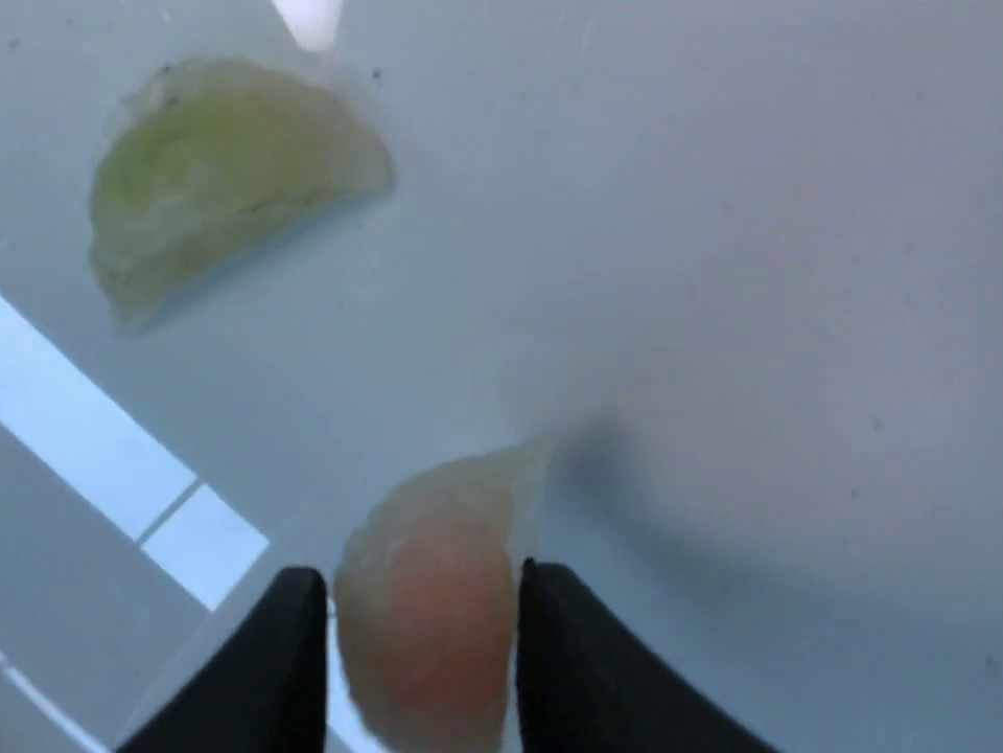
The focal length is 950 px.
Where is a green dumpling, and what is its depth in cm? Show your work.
Pixel: (219, 179)
Opposite edges: (92, 232), (339, 95)
Size in the image = √((339 - 92)² + (232 - 95)²) = 282 px
Real size ≈ 4.5 cm
Distance = focal length · real size / size in the image = 950 · 4.5 / 282 = 15.2 cm
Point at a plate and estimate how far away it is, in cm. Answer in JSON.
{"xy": [742, 261], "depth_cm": 13.2}
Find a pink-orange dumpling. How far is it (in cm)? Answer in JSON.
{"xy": [430, 616], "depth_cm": 11.5}
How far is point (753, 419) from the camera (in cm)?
13.8
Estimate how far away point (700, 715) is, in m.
0.081
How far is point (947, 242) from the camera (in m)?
0.124
